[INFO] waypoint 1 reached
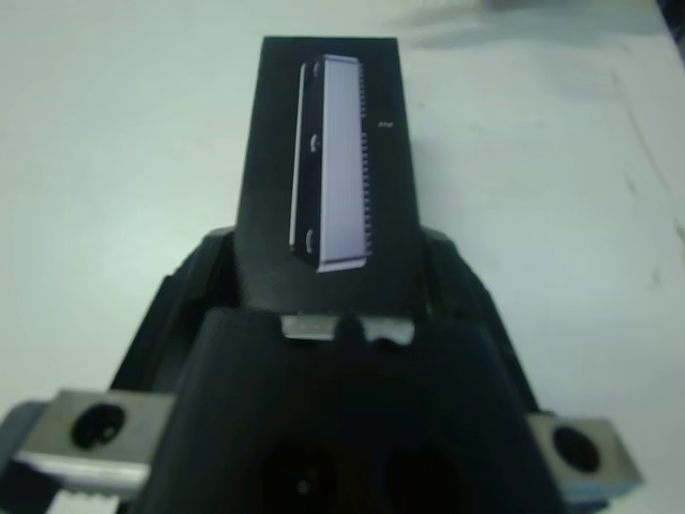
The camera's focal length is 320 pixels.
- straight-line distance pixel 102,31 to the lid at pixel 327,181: 22 cm.
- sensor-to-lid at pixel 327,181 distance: 10 cm.
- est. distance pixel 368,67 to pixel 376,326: 9 cm.
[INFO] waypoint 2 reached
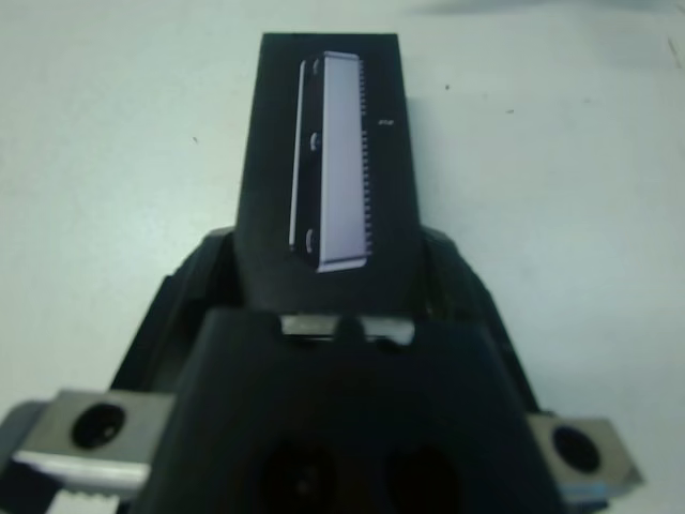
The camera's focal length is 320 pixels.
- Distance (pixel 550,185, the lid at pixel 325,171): 11 cm.
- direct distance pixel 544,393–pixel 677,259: 9 cm.
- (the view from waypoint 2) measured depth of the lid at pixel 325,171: 10 cm.
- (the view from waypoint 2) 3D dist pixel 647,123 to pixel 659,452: 15 cm.
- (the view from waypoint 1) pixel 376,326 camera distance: 9 cm.
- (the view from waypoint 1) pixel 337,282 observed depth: 9 cm.
